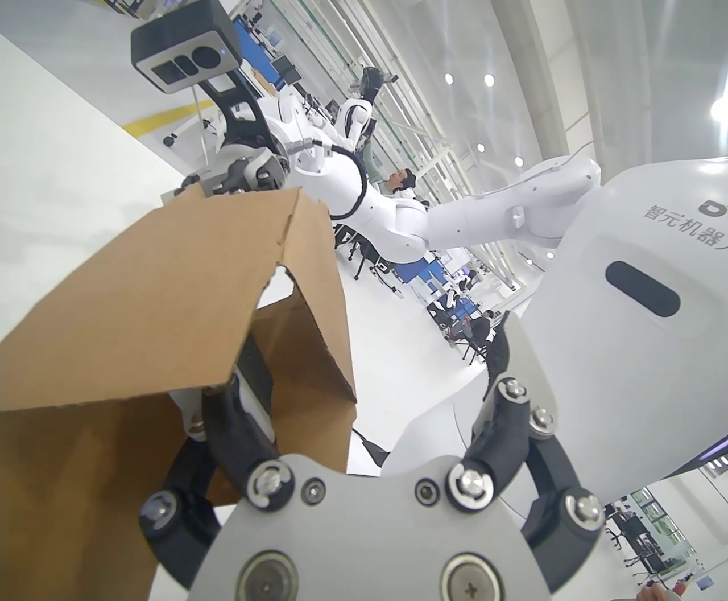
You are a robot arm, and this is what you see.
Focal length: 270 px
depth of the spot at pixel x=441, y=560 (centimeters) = 4.8
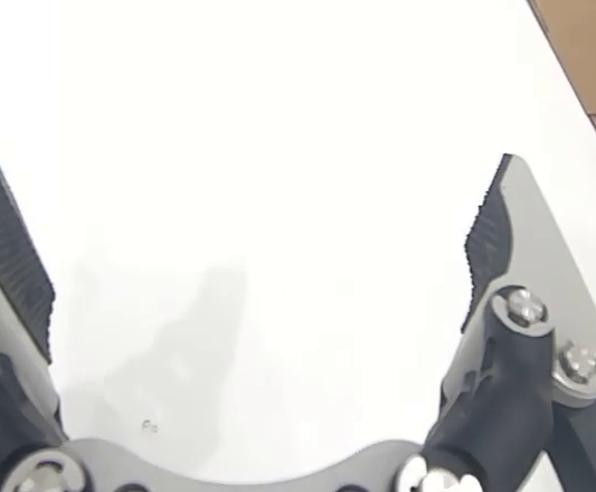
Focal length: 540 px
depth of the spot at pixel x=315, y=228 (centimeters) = 25.9
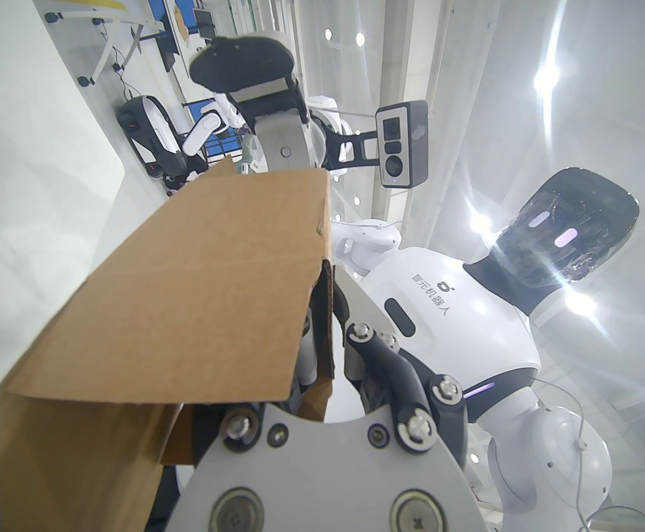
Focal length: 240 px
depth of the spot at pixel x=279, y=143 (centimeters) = 19.4
